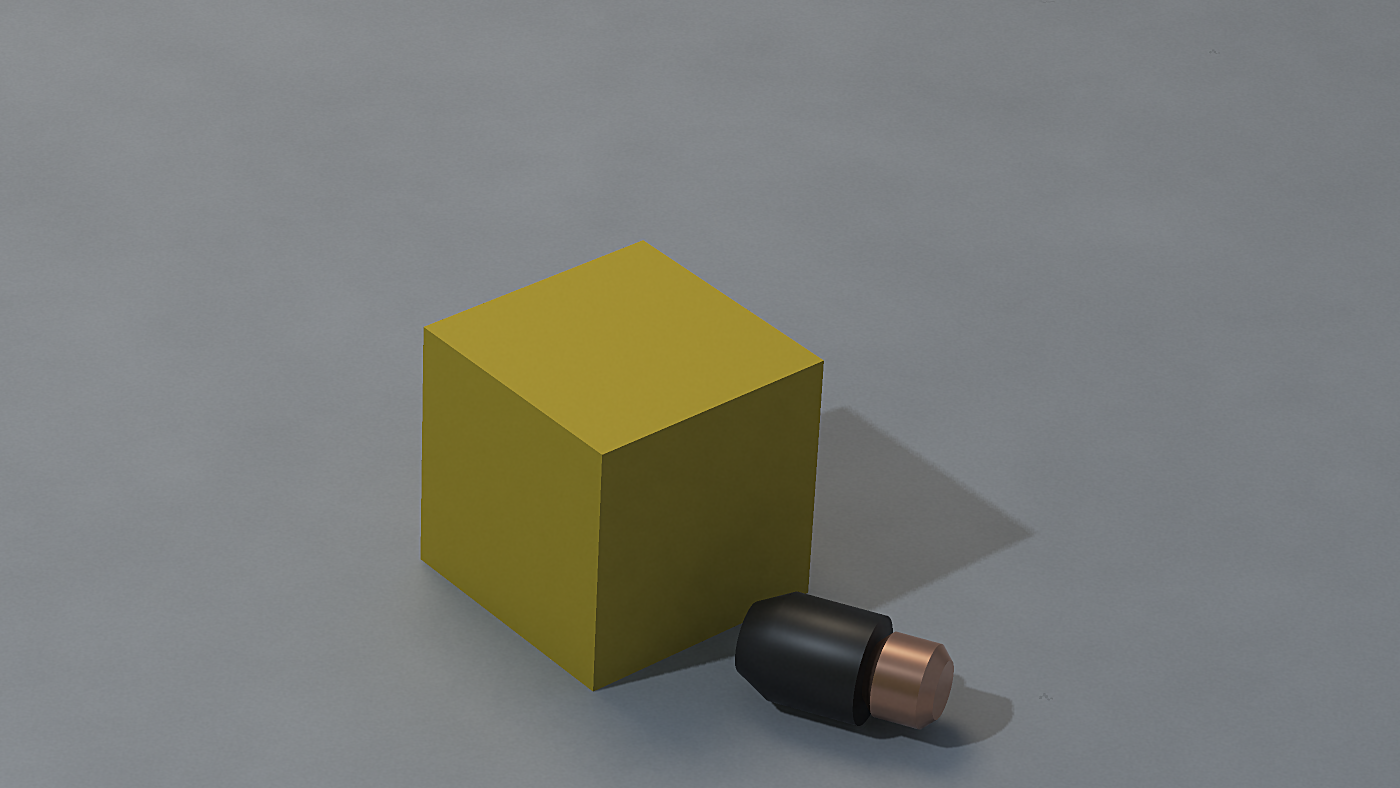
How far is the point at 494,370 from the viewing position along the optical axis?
88.7 cm

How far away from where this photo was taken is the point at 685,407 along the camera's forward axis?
0.879 m

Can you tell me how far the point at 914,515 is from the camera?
0.948 m

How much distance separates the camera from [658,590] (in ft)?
2.930

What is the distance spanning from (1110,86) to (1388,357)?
0.407ft

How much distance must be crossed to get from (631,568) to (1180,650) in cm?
11.1

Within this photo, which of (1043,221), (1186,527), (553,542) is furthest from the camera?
(1043,221)

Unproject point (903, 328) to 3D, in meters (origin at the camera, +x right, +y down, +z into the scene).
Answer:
(0.043, -0.014, 1.007)

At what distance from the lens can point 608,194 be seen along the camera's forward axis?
104.8 centimetres

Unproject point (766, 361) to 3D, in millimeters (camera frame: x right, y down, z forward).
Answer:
(13, -6, 893)

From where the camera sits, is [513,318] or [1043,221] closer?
[513,318]

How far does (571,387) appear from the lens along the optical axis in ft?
2.897

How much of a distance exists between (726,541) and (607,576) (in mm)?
30

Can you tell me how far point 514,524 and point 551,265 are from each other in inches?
5.36

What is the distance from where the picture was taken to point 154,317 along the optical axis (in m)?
0.998

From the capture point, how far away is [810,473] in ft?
2.977

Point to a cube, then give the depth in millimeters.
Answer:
(618, 461), 868 millimeters

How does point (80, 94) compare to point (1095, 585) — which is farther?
point (80, 94)
